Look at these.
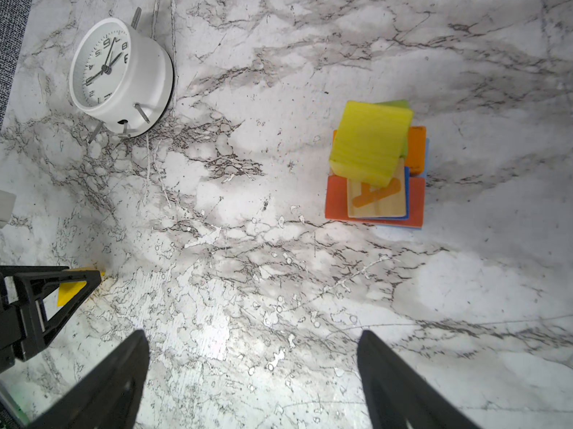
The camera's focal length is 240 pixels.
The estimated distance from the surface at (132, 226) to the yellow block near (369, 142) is 27.6 cm.
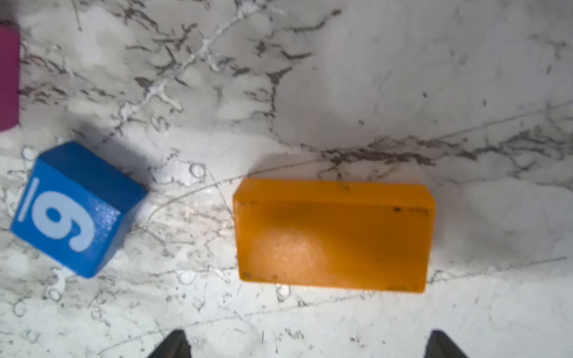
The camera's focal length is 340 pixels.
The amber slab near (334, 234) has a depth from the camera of 9.8 cm.
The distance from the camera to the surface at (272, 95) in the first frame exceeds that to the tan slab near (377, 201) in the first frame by 8.8 cm.
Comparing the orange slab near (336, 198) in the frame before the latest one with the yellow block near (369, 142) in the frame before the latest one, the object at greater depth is the orange slab.
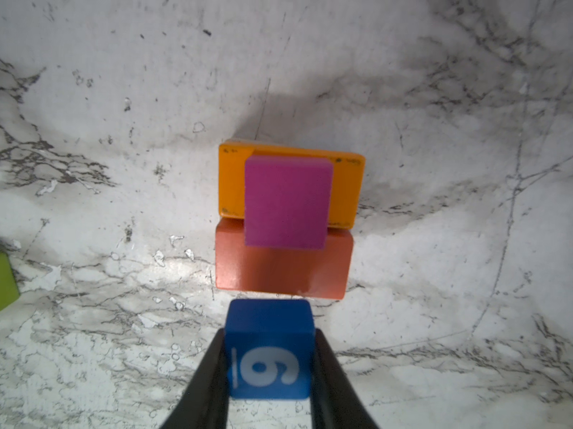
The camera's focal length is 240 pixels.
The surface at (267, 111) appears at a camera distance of 11.4 cm.
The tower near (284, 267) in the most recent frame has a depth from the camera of 10.7 cm.
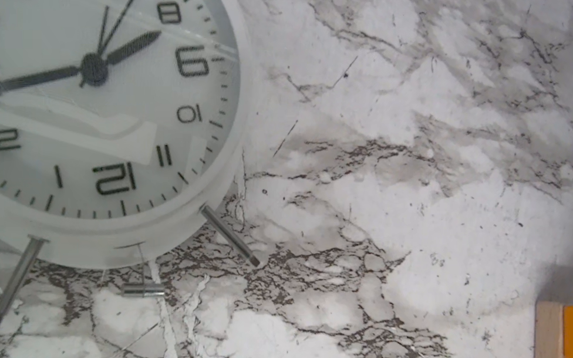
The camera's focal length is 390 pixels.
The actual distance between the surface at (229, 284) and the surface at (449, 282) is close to 12.4 cm.
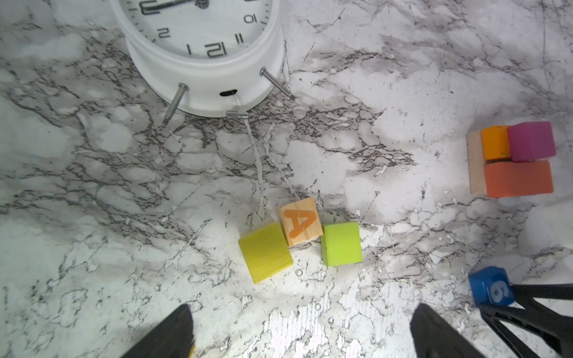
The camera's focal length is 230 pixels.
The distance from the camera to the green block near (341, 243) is 18.0 cm.
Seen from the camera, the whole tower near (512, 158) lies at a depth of 20.0 cm.
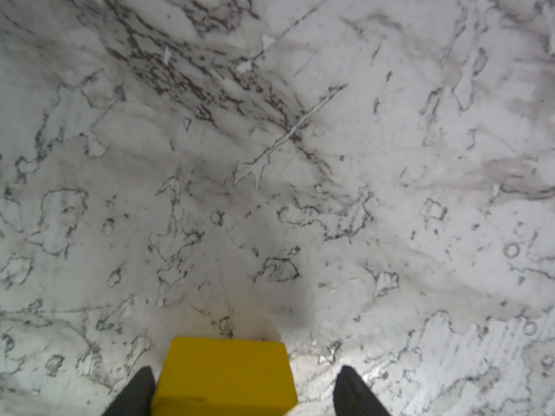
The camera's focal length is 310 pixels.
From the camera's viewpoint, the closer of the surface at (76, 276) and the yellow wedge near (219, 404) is the yellow wedge near (219, 404).
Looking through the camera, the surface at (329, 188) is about 10.8 cm away.
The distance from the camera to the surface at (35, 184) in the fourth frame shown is 11.1 cm.
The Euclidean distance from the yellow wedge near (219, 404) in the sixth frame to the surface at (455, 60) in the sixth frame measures 12.0 cm.
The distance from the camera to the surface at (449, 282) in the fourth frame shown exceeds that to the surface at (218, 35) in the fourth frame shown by 8.0 cm.
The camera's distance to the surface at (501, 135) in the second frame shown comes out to 9.5 cm.
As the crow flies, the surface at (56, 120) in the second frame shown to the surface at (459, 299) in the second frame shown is 14.7 cm.
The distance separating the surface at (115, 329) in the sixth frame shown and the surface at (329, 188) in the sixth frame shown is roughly 9.0 cm.
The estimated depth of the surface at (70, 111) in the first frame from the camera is 32.5 cm.
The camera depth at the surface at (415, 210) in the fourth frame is 21.9 cm.
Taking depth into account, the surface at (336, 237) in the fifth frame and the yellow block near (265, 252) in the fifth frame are 5.9 cm apart.
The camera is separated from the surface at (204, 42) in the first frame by 26.1 cm.
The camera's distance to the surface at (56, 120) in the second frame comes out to 11.7 cm.
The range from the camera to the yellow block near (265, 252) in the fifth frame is 15.6 cm.
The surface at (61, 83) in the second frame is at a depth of 11.1 cm.
